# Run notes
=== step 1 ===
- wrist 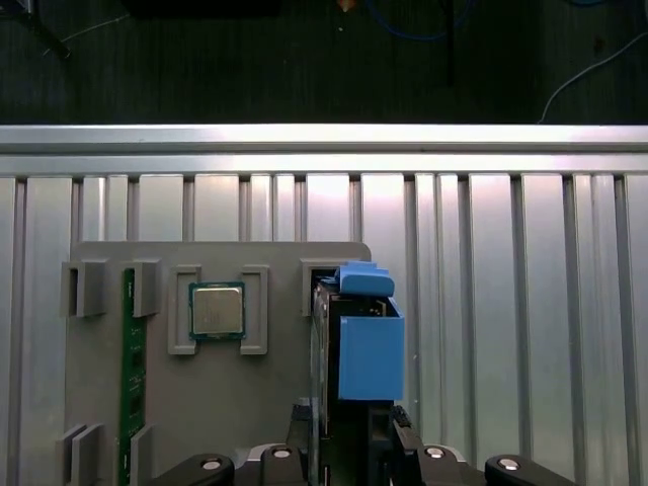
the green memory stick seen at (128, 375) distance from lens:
25 centimeters.
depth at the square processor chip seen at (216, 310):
26 centimeters.
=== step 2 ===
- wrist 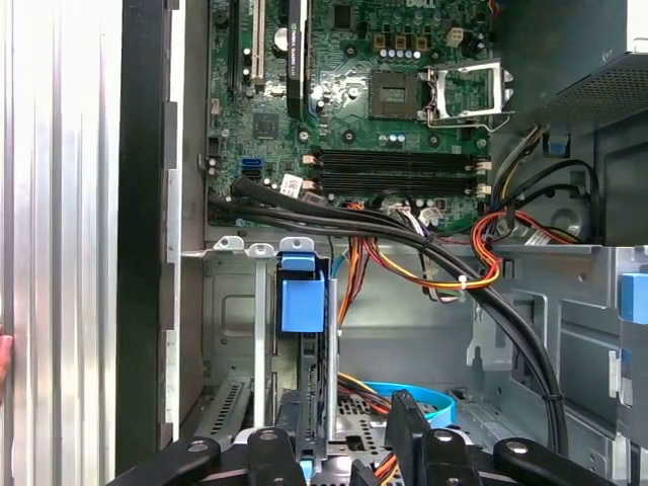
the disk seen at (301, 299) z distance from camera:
21 centimeters.
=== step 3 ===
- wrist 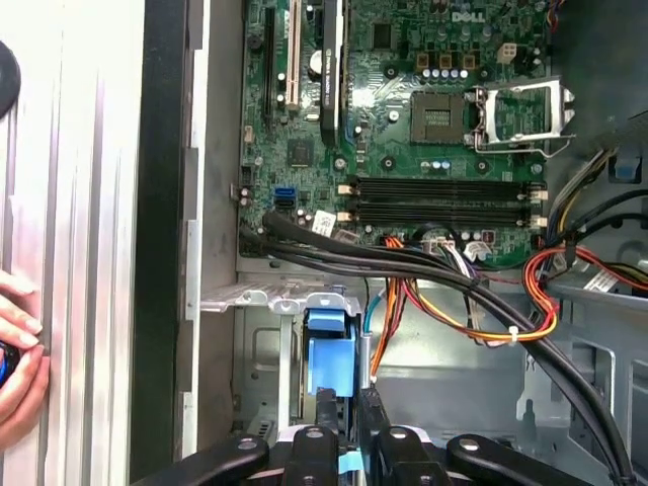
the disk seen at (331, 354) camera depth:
19 centimeters.
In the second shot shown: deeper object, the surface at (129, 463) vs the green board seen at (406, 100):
The green board seen at (406, 100).
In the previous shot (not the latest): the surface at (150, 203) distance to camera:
18 centimeters.
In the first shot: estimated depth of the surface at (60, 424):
27 centimeters.
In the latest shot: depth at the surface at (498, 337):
24 centimeters.
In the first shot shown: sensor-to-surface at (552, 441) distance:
28 centimeters.
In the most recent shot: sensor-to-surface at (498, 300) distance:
26 centimeters.
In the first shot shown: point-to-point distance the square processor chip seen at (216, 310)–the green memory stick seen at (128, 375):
7 centimeters.
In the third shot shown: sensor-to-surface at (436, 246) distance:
30 centimeters.
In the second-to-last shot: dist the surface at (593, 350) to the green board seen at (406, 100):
24 centimeters.
